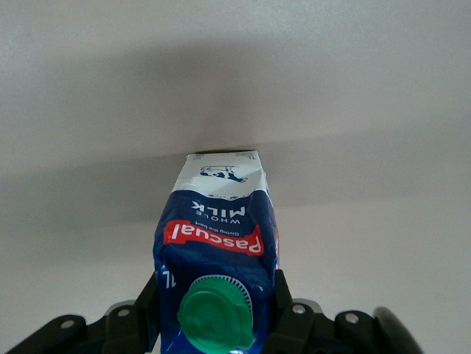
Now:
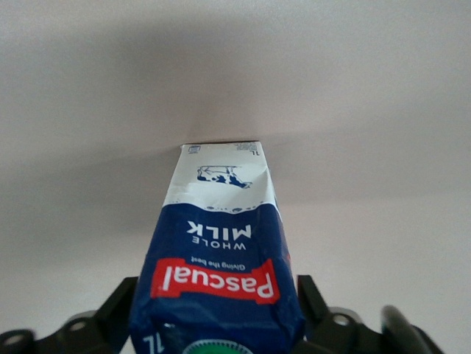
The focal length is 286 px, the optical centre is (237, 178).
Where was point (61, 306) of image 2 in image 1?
[88, 301]
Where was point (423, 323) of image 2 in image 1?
[429, 342]
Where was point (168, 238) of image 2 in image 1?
moved
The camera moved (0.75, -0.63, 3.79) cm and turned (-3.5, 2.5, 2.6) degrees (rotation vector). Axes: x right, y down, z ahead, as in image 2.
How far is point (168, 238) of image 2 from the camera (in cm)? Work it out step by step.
Same point in image 1: it moved, so can't triangulate
Depth by eye: about 14.4 cm
